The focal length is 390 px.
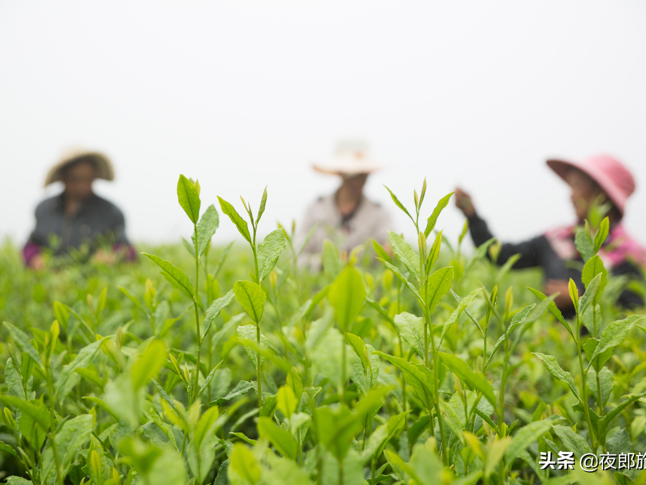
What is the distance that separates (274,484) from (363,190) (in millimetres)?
4674

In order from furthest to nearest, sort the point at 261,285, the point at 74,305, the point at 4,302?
1. the point at 4,302
2. the point at 74,305
3. the point at 261,285

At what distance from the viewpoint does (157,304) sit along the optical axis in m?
1.14

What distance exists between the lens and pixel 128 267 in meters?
3.02

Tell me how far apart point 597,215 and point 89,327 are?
148 centimetres

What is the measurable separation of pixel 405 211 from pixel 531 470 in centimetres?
81

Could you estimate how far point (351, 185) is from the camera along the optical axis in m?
4.99

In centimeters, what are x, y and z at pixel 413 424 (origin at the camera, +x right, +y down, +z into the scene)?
(17, 35, 74)

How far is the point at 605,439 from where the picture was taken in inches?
31.4

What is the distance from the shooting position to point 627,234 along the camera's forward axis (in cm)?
290

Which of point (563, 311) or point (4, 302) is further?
point (563, 311)

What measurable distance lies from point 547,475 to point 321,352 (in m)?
0.58

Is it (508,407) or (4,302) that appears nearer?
(508,407)

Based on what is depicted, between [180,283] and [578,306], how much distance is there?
2.29 ft

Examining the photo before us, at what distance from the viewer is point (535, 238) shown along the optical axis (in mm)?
3536

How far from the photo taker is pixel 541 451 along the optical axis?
0.75 meters

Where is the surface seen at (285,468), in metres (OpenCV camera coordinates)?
(-0.04, 0.24, 0.41)

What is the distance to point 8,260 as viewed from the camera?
328 cm

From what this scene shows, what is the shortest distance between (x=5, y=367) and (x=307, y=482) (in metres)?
0.72

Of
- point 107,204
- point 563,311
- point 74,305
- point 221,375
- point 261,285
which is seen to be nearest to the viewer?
point 261,285

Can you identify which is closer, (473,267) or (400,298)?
(400,298)

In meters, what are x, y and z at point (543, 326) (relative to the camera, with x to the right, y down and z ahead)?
(0.96, 0.36, 1.69)

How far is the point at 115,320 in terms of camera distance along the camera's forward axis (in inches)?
45.8
